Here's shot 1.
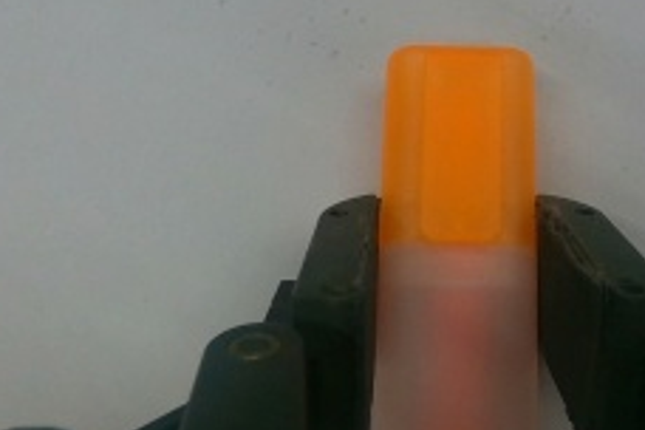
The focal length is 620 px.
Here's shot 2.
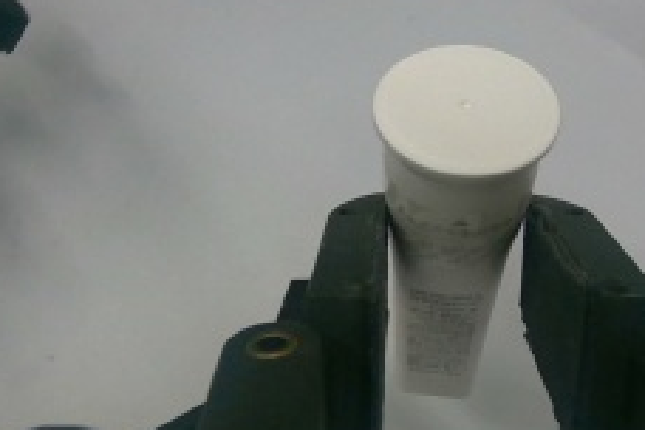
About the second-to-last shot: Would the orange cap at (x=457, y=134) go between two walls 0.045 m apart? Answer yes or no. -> yes
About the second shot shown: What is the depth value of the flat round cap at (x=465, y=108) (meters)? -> That's 0.083 m.
